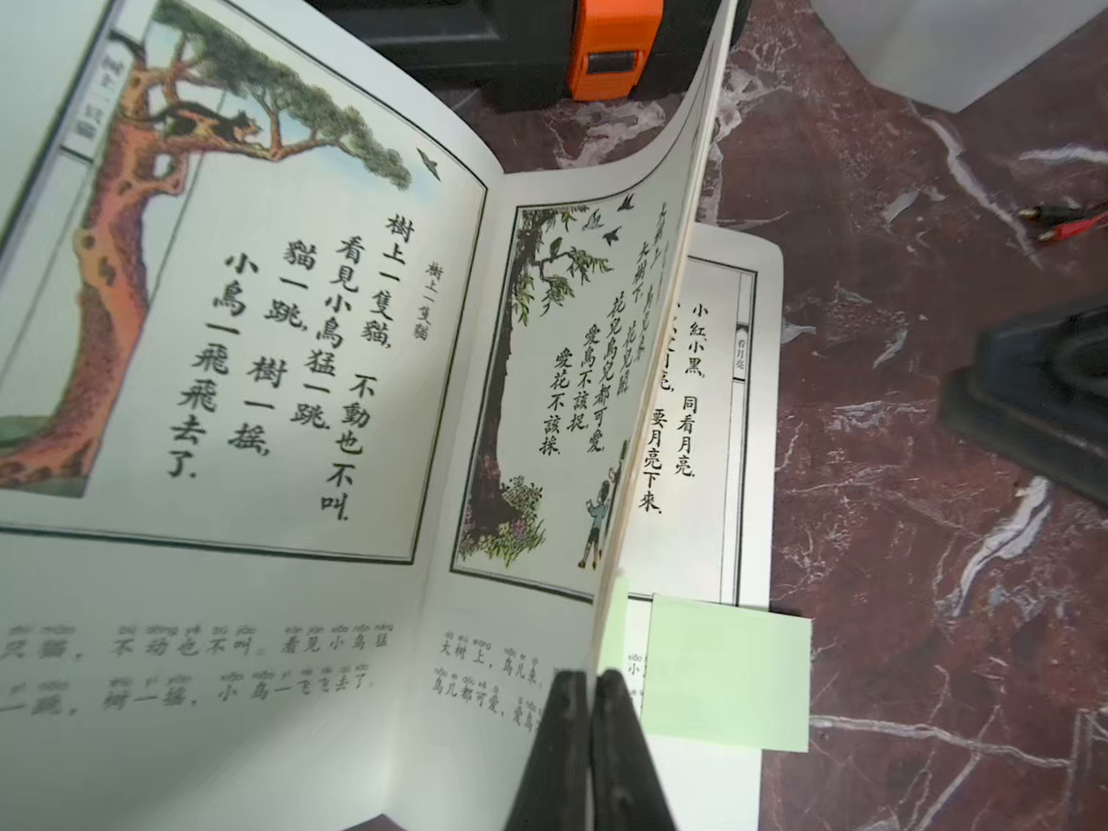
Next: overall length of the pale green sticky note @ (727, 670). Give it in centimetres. About 7.5 centimetres.
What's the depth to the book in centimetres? The book sits about 16.6 centimetres away.
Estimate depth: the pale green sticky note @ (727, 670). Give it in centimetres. Looks like 21.2 centimetres.
